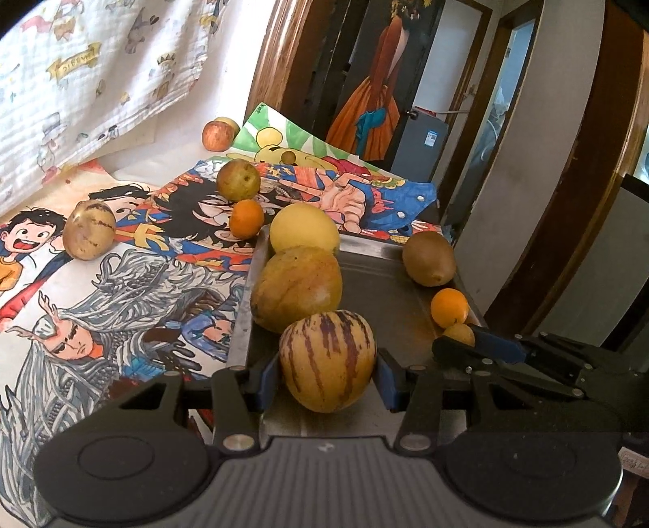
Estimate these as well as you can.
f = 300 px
| pixel (117, 232) range from camera | 22.5 centimetres. |
| pixel (389, 256) range from camera | 31.6 centimetres. |
| pixel (481, 223) range from camera | 143.8 centimetres. |
| pixel (204, 268) range from camera | 22.4 centimetres. |
| pixel (271, 131) range from camera | 56.7 centimetres. |
| pixel (519, 358) range from camera | 18.0 centimetres. |
| pixel (506, 222) range from camera | 118.6 centimetres. |
